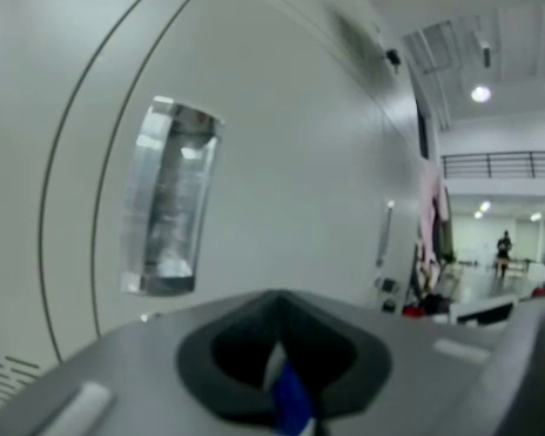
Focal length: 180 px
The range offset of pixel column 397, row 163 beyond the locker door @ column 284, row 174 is 6 inches.
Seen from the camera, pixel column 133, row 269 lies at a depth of 3 inches.
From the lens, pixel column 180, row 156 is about 3 inches away.
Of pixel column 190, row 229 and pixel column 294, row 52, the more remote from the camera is pixel column 294, row 52.
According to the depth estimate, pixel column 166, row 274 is 4 inches from the camera.
